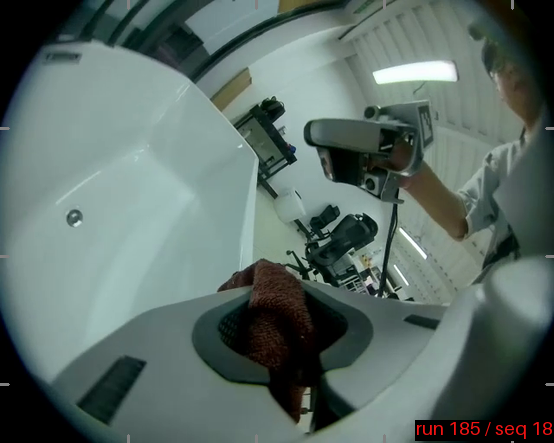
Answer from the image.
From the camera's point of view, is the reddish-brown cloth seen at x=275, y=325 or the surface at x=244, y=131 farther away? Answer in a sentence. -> Of the two, the surface at x=244, y=131 and the reddish-brown cloth seen at x=275, y=325, the farther is the surface at x=244, y=131.
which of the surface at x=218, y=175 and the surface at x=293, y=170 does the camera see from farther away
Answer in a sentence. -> Seen from the camera, of the surface at x=218, y=175 and the surface at x=293, y=170 the further one is the surface at x=293, y=170.
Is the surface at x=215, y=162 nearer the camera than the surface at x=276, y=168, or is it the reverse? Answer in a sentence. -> Comparing the surface at x=215, y=162 and the surface at x=276, y=168, the smaller distance from the camera belongs to the surface at x=215, y=162.
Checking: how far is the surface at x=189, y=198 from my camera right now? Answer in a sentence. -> The camera is separated from the surface at x=189, y=198 by 0.591 m.
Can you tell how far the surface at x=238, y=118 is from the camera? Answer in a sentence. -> From where the picture was taken, the surface at x=238, y=118 is about 1.301 m away.
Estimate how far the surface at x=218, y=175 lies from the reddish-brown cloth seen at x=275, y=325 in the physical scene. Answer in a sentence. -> The 3D distance between the reddish-brown cloth seen at x=275, y=325 and the surface at x=218, y=175 comes to 0.668 m.
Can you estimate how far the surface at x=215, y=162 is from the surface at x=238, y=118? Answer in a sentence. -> A string stretched from the surface at x=238, y=118 to the surface at x=215, y=162 would measure 1.205 m.
